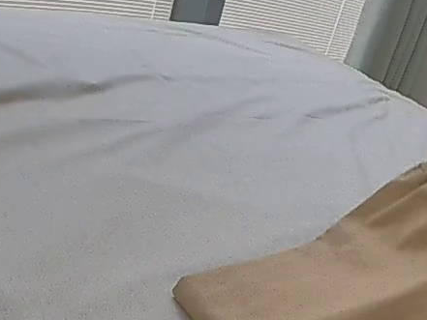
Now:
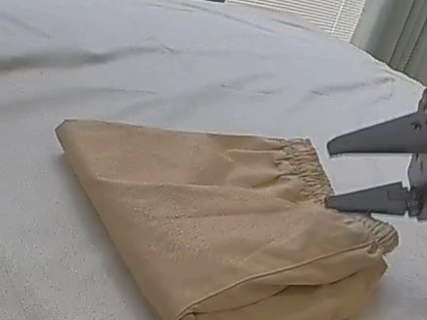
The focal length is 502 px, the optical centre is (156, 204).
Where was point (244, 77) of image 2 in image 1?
[239, 100]
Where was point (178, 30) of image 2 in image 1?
[173, 56]
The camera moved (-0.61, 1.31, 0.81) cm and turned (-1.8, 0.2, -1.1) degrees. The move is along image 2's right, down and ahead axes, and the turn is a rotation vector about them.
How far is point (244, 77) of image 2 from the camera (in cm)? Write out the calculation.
Match in image 1: (239, 100)
Lens distortion: small
Without the rotation = (239, 100) rotated by (1.8, -0.2, 1.1) degrees = (240, 85)
Parallax in y = 85 − 77 = 8 px, too small to triangulate
Estimated depth ≈ 82.3 cm
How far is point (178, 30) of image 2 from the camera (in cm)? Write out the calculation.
Match in image 1: (173, 56)
Lens distortion: too large to triangulate
Estimated depth ≈ 100.2 cm
